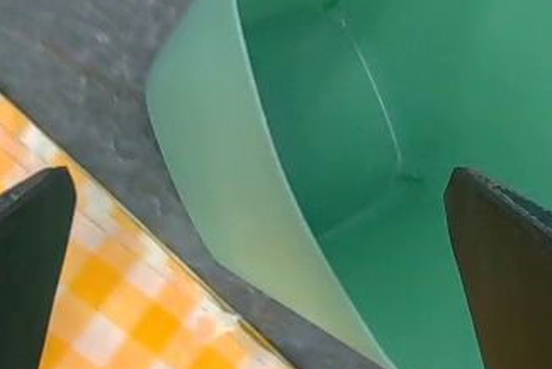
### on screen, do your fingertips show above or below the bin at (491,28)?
Below.

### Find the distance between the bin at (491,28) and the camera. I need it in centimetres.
Approx. 38.1 cm.

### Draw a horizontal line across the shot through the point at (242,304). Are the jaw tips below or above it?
Above.

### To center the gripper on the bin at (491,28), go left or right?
Right.

